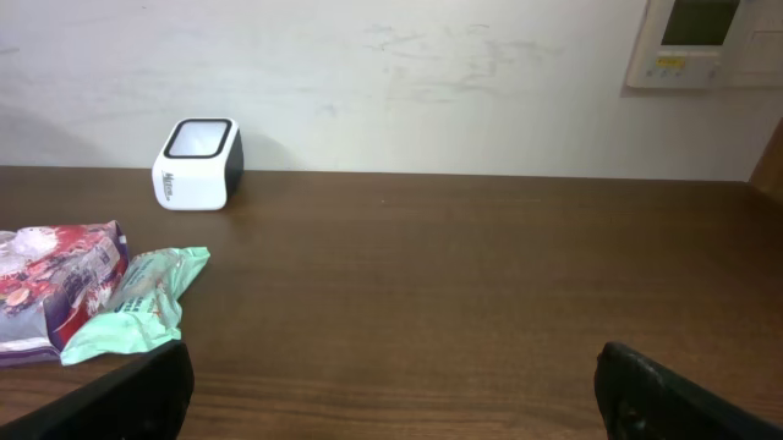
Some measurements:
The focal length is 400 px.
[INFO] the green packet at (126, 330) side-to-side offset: 196 millimetres left.
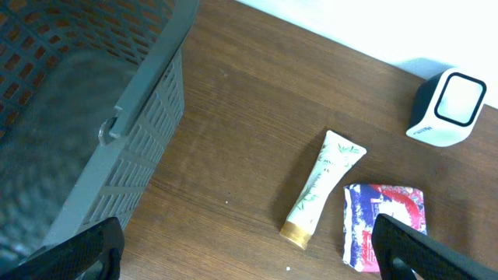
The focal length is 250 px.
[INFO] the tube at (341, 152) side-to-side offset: 164 millimetres right.
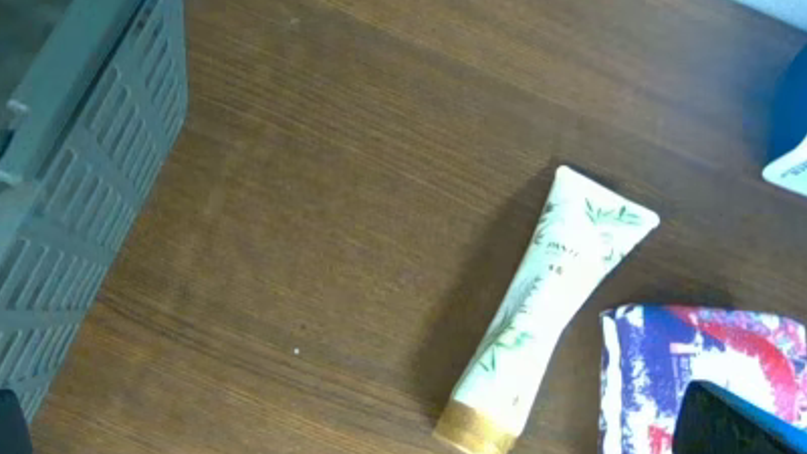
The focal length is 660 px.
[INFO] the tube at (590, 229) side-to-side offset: 161 millimetres right.
